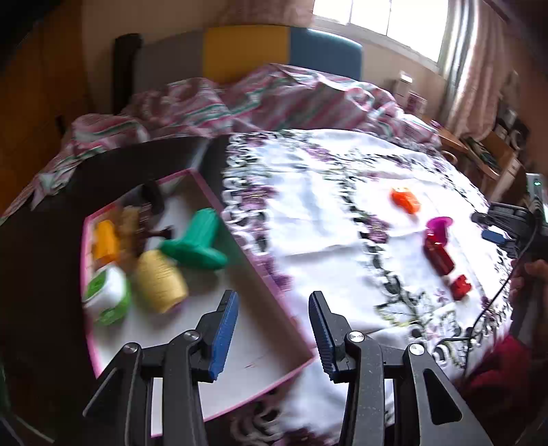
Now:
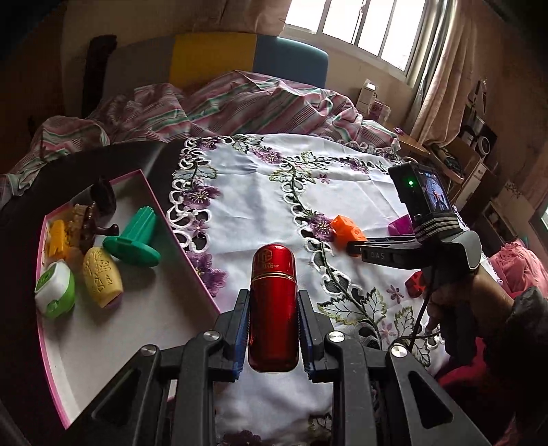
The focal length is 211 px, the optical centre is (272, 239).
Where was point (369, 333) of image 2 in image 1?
[419, 335]
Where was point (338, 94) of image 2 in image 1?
[377, 88]
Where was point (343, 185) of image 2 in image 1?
[391, 184]
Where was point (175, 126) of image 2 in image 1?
[216, 121]
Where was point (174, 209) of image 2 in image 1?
[229, 210]
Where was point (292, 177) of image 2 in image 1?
[343, 176]
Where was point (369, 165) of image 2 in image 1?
[413, 162]
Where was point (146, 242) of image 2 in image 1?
[209, 246]
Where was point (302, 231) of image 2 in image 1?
[359, 232]
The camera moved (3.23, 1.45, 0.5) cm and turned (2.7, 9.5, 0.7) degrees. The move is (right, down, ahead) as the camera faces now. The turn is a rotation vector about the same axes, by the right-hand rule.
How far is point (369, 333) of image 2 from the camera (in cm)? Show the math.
Match in image 1: (419, 335)
Lens distortion: too large to triangulate
Depth ≈ 19.9 cm
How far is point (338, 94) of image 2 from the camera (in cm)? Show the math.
Match in image 1: (377, 88)
Lens distortion: too large to triangulate
Depth ≈ 63.7 cm
